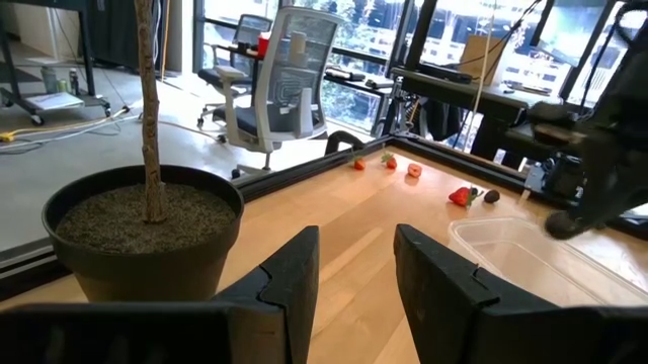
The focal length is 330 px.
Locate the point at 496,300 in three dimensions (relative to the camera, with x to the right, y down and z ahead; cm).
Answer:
(3.1, 2.1, 6.0)

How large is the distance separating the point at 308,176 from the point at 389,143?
331 mm

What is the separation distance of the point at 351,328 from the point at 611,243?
531 mm

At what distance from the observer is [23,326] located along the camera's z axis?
0.036 metres

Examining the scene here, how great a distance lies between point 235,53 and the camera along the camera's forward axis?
224.8 centimetres

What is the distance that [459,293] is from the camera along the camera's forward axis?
0.064 m

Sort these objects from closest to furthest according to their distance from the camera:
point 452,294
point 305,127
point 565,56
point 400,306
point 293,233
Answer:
point 452,294 → point 400,306 → point 293,233 → point 565,56 → point 305,127

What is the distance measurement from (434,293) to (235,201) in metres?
0.220

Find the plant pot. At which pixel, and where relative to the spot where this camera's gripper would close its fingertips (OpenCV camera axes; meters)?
[142,233], offset (-0.138, 0.014, 0.116)

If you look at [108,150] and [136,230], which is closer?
[136,230]

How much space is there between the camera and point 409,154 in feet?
2.590

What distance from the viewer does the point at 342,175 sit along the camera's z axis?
59.9cm

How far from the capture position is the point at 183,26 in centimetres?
392.3

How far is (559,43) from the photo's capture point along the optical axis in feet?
3.559

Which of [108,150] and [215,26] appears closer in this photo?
[108,150]

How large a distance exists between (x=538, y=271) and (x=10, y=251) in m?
0.503

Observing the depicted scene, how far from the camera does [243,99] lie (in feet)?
6.175

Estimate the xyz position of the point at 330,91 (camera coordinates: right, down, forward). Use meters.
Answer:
(0.042, -1.008, 3.507)
